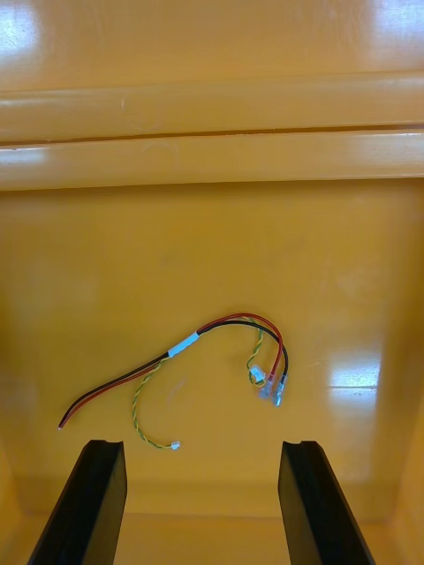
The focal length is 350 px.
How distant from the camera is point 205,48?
0.514ft

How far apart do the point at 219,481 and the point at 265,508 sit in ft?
0.16

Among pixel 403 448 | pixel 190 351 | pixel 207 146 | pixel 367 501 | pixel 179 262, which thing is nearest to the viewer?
pixel 207 146

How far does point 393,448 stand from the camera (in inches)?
9.69

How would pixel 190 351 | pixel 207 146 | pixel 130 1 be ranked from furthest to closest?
1. pixel 190 351
2. pixel 130 1
3. pixel 207 146

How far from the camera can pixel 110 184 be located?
4.74 inches

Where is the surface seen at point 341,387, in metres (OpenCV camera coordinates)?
(0.090, 0.069, 0.227)

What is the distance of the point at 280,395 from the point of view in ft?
0.75

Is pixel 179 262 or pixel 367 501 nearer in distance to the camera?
pixel 179 262

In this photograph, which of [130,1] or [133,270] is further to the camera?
[133,270]

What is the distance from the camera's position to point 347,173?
0.376ft

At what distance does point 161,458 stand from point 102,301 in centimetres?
13.3

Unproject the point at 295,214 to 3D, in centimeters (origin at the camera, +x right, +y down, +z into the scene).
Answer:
(4.8, -3.6, 18.5)

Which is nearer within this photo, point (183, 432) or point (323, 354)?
point (323, 354)

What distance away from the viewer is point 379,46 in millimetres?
154

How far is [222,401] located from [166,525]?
0.14 meters

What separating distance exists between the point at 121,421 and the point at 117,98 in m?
0.21

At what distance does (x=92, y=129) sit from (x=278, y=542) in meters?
0.32

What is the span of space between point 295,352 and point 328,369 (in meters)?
0.03

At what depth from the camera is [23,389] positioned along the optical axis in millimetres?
239

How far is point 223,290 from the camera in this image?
203 millimetres

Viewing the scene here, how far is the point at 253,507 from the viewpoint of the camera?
0.908 feet

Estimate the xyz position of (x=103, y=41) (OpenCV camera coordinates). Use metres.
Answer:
(-0.046, -0.110, 0.157)
